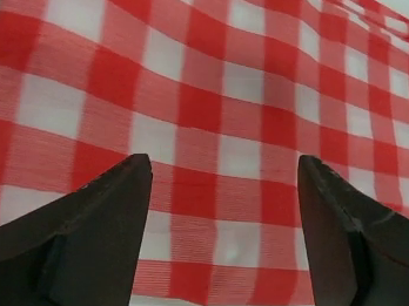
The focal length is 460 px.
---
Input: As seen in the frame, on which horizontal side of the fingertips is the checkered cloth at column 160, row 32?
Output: Left.
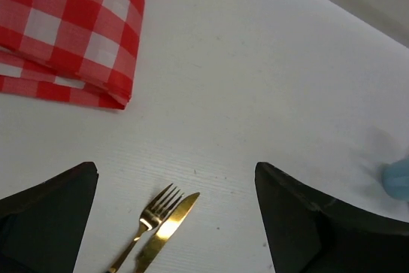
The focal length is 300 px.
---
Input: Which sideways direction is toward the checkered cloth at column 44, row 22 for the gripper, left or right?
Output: Left.
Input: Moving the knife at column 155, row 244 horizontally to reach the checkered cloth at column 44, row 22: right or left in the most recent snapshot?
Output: Left.
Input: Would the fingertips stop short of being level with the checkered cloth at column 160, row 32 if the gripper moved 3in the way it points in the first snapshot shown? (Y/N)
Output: Y.
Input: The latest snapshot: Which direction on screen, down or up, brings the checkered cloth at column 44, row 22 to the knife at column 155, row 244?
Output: Down.
